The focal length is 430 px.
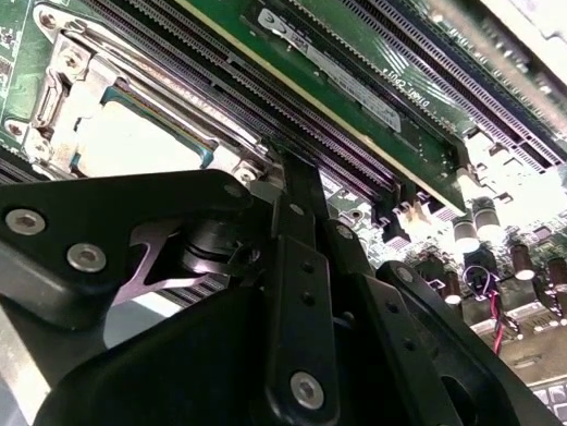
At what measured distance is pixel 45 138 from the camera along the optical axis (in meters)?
0.162

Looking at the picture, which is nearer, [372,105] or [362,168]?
[372,105]

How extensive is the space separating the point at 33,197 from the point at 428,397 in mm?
77

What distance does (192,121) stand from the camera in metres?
0.147

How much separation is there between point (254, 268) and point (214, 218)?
15 millimetres

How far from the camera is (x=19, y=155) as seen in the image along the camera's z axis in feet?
0.590

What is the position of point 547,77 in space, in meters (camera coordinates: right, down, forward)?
(0.073, -0.038, 0.122)

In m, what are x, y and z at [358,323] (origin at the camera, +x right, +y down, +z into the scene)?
(0.016, 0.023, 0.092)

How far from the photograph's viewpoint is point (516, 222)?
0.161 metres

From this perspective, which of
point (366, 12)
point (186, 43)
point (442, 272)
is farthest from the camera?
point (442, 272)

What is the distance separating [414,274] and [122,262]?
0.082 metres

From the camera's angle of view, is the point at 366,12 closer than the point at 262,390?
No

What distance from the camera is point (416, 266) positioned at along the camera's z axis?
186mm

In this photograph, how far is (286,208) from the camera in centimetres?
11.6

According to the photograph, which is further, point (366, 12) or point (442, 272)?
point (442, 272)

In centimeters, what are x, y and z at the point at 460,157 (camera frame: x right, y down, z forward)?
(5.4, -1.7, 13.3)

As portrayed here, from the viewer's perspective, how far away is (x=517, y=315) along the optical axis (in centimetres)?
17.3

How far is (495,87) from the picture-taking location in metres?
0.122

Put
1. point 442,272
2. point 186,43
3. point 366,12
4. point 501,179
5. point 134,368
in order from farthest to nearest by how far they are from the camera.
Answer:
1. point 442,272
2. point 501,179
3. point 186,43
4. point 366,12
5. point 134,368

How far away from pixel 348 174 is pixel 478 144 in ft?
0.138

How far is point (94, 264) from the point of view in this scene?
0.233 feet

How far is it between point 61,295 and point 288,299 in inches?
1.51

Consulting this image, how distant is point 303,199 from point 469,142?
0.058 meters
